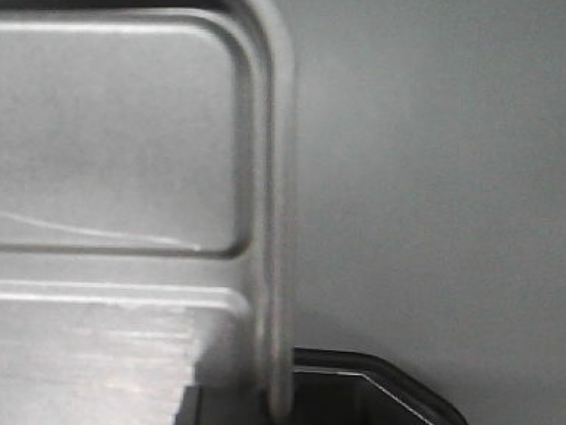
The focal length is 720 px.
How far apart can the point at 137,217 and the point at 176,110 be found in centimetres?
1.9

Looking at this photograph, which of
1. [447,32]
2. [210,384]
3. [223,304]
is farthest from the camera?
[447,32]

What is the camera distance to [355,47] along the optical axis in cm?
92.9

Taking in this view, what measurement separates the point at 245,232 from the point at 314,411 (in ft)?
0.10

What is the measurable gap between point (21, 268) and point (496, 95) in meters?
0.89

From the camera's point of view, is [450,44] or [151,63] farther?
[450,44]

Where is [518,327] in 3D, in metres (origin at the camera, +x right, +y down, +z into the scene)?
(0.317, 0.156, 0.981)

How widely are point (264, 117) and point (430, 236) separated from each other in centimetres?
88.4

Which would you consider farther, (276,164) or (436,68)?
(436,68)

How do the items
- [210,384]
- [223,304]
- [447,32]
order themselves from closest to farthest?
1. [210,384]
2. [223,304]
3. [447,32]

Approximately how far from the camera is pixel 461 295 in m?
0.98

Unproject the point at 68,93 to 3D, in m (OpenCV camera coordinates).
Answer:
(-0.034, -0.019, 0.115)

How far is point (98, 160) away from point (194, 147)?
0.63 inches

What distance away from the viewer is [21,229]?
12.0cm

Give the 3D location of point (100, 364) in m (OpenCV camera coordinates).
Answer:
(-0.031, 0.026, 0.122)

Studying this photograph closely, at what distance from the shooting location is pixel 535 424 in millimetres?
987

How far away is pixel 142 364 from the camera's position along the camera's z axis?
0.12m

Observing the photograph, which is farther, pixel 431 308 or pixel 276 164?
pixel 431 308

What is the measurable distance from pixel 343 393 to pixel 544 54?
0.91m

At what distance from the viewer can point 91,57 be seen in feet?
0.37

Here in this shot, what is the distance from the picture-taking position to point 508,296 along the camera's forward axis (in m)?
0.98

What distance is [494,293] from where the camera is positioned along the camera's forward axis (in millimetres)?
977

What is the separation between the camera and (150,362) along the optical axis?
12.2 cm
